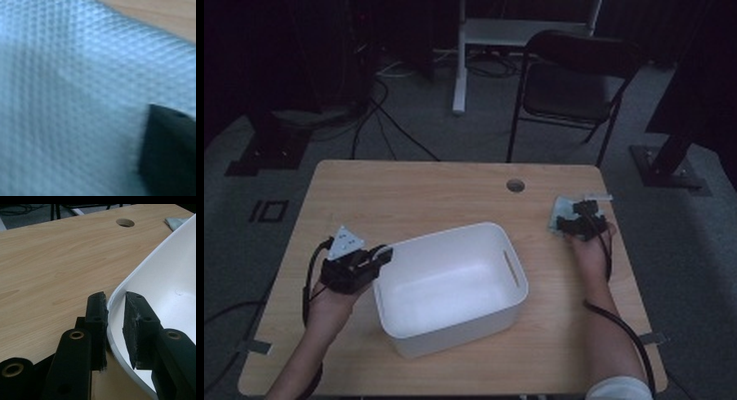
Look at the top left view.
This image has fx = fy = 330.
### The cloth seen at (71, 62) — depth? Answer in inches. Reply in plain English.
By my estimate, the cloth seen at (71, 62) is 4.1 inches from the camera.

### From where this photo was taken, how far away is point (142, 193)? Answer in inches. Reply in plain English.
The z-distance from the camera to point (142, 193) is 3.6 inches.

### Depth order question: does point (6, 133) come after point (17, 8) going away from the camera?
No

### From the camera, how far is point (70, 190)? Answer in inches. Reply in plain English.
The camera depth at point (70, 190) is 3.3 inches.

### What's the distance to point (192, 44) from the camera position? Answer in inches. Reply in plain English.
Seen from the camera, point (192, 44) lies at a depth of 4.5 inches.

### How far away does point (67, 100) sit from the point where this was shot? Answer in inches. Reply in plain English.
Seen from the camera, point (67, 100) lies at a depth of 3.9 inches.

### Report the depth value at point (107, 27). Answer in inches. Reply in plain English.
The z-distance from the camera to point (107, 27) is 4.4 inches.

